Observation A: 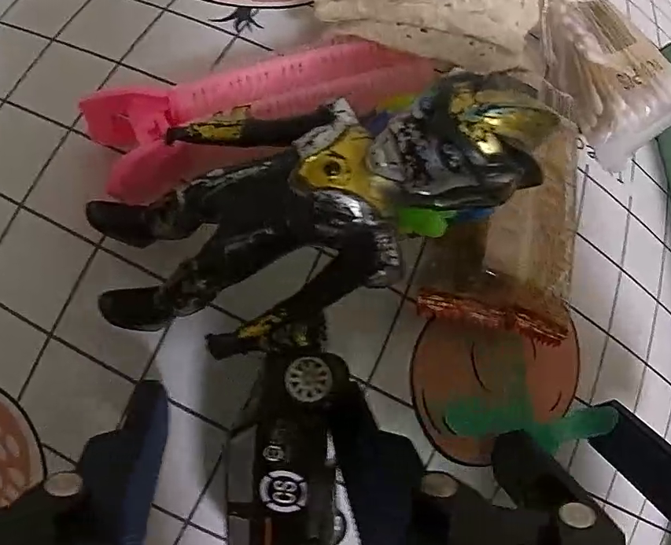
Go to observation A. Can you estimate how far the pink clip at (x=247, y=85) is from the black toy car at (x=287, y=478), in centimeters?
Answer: A straight line from the black toy car at (x=287, y=478) to the pink clip at (x=247, y=85) would be 9.9 cm long.
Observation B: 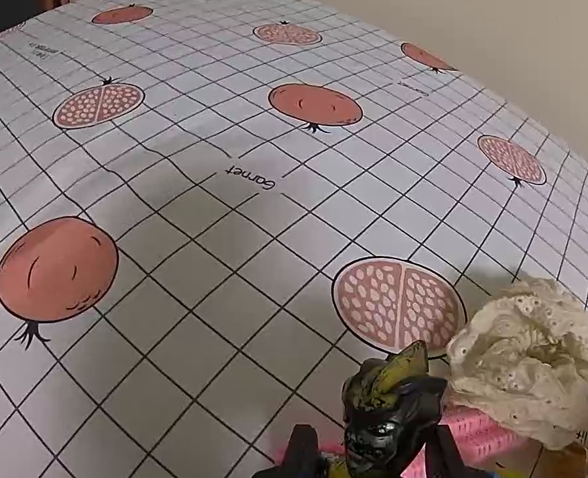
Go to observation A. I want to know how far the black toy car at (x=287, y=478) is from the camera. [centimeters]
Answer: The estimated depth of the black toy car at (x=287, y=478) from the camera is 9.0 cm.
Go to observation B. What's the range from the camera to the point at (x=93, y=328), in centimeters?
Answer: From the lens, the point at (x=93, y=328) is about 16.4 cm away.
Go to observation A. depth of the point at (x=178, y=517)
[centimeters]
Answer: The point at (x=178, y=517) sits 11.6 cm from the camera.
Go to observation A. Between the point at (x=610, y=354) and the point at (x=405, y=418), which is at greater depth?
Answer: Depth comparison of the point at (x=610, y=354) and the point at (x=405, y=418): the farther is the point at (x=610, y=354).
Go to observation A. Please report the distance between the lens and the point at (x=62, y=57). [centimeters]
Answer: The range from the camera to the point at (x=62, y=57) is 13.5 cm.
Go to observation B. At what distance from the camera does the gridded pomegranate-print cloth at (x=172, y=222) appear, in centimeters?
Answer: The z-distance from the camera to the gridded pomegranate-print cloth at (x=172, y=222) is 20.8 cm.
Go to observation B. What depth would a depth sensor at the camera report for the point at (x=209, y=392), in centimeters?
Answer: The point at (x=209, y=392) appears at a camera distance of 15.4 cm.
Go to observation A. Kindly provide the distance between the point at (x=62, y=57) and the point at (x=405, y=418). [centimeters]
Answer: The point at (x=62, y=57) and the point at (x=405, y=418) are 16.3 cm apart.
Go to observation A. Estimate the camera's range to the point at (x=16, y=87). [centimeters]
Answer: From the lens, the point at (x=16, y=87) is about 12.8 cm away.
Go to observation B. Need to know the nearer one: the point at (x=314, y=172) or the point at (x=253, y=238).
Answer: Depth-wise, of the point at (x=314, y=172) and the point at (x=253, y=238), the nearer is the point at (x=253, y=238).
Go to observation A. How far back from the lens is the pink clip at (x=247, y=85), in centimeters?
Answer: The distance from the camera to the pink clip at (x=247, y=85) is 12.4 cm.
